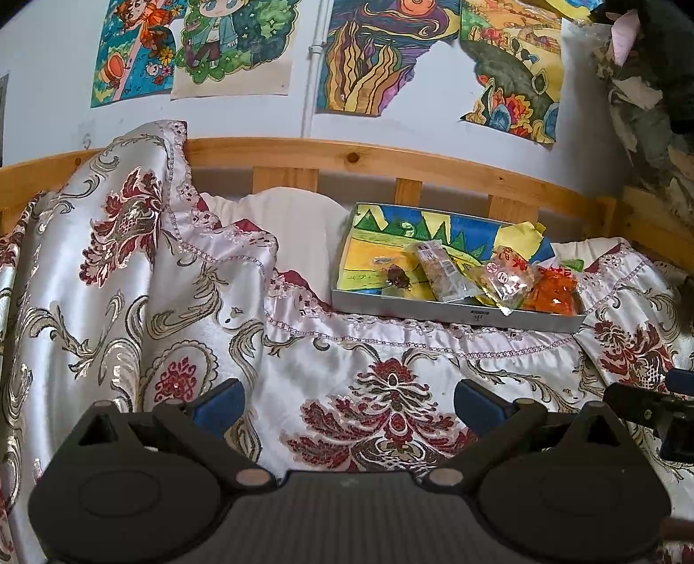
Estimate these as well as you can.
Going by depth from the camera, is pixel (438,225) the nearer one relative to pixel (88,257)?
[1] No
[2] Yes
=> [1] No
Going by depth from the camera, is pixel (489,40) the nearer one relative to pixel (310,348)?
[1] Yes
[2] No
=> [2] No
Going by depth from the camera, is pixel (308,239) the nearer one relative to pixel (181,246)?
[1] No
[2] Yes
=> [1] No
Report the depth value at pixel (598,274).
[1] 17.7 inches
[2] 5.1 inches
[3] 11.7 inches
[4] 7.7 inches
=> [1] 17.7 inches
